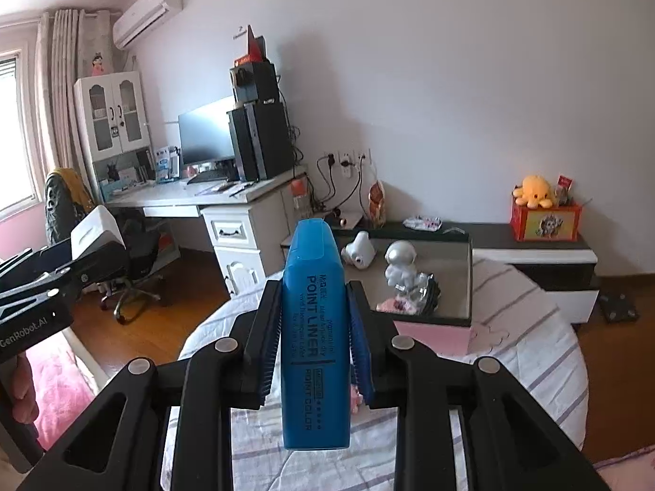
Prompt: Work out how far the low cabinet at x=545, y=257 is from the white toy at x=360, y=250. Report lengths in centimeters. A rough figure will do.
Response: Looks like 91 cm.

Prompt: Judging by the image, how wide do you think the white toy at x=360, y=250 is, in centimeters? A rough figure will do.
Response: It's about 6 cm across.

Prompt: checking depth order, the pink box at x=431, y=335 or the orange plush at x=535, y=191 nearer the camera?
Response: The pink box is closer.

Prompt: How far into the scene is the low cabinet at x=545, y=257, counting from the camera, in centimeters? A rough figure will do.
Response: Close to 86 cm.

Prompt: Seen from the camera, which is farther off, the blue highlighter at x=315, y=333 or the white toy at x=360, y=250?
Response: The white toy is the farther one.

